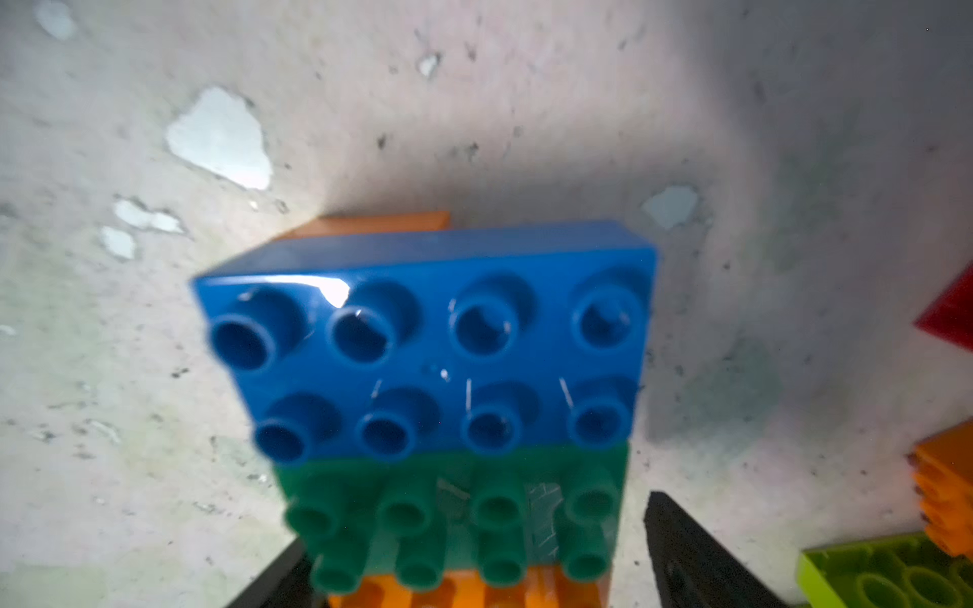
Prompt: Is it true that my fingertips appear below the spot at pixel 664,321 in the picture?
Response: yes

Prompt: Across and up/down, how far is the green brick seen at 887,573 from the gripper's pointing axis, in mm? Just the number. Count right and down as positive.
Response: 152, 54

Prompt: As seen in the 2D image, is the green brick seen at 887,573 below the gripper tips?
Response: yes

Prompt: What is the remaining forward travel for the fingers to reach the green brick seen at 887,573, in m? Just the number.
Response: 0.014

